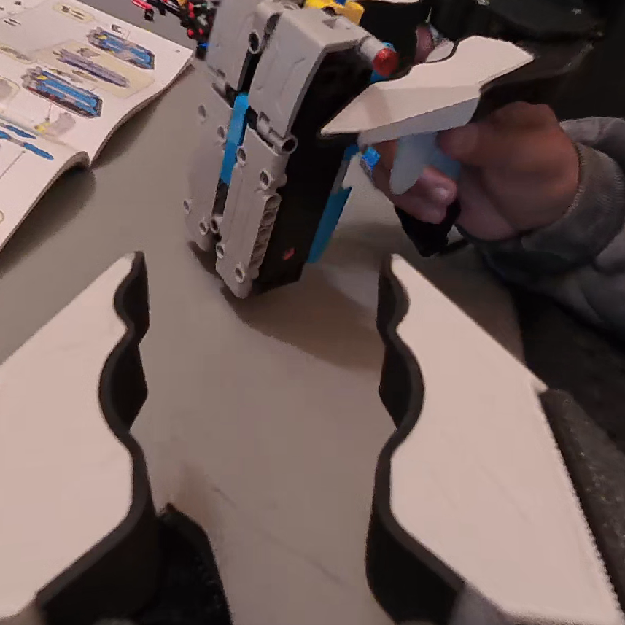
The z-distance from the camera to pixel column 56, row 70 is 12.7 inches.
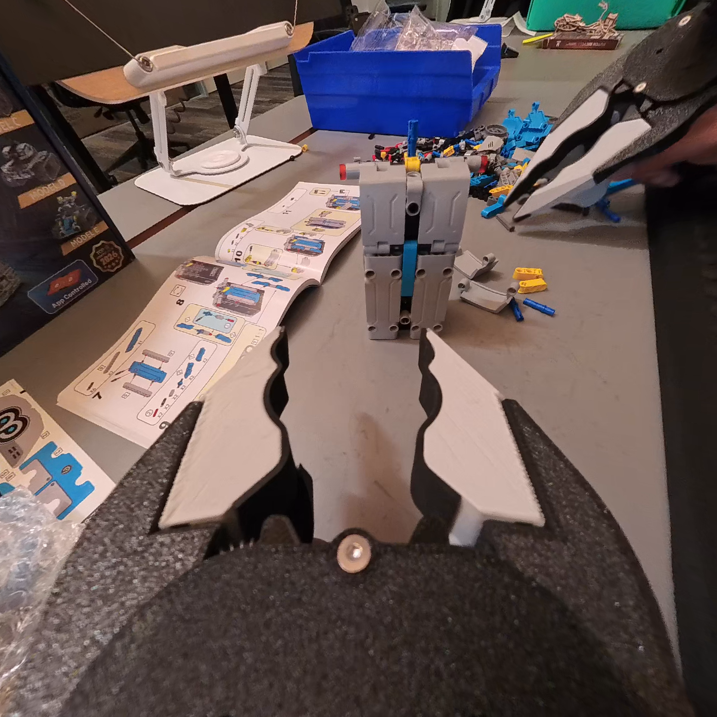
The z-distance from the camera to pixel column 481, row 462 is 2.8 inches.
